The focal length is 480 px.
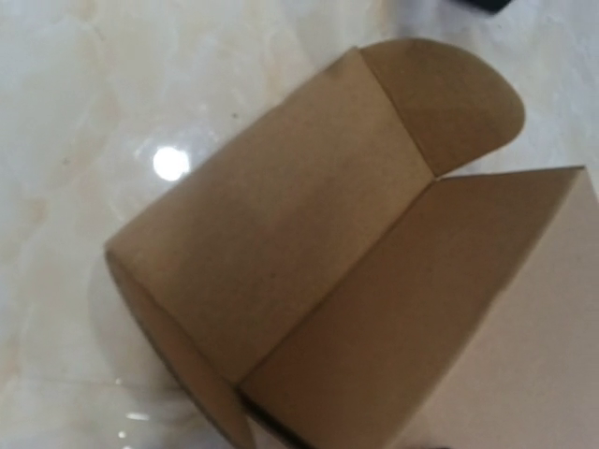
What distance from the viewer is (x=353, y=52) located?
15.8 centimetres

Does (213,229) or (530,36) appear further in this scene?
(530,36)

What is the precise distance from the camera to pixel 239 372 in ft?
0.447

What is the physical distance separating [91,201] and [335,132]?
7.8cm

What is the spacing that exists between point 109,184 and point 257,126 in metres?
0.047

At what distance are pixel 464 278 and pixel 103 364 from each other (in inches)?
3.87

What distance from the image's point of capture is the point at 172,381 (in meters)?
0.130

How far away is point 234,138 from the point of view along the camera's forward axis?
13.9 centimetres

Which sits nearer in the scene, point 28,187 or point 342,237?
point 28,187

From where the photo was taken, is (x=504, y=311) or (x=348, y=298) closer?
(x=504, y=311)

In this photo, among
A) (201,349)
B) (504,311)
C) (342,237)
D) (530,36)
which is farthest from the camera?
(530,36)

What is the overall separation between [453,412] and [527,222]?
55 millimetres

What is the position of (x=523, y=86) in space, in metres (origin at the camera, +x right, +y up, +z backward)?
(0.109, 0.066, -0.210)

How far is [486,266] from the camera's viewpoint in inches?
4.65

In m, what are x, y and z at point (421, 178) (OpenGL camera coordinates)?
(0.046, 0.017, -0.170)

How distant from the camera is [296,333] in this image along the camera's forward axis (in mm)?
141

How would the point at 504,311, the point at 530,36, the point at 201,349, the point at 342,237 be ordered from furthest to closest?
the point at 530,36 > the point at 342,237 > the point at 201,349 > the point at 504,311

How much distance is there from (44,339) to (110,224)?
3.5 centimetres

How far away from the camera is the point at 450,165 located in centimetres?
16.7

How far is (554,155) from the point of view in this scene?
8.77 inches

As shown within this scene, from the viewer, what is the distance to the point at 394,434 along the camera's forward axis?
92 mm

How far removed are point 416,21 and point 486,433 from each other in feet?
0.486

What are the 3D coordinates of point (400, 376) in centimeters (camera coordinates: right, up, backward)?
(2.4, -3.4, -10.4)
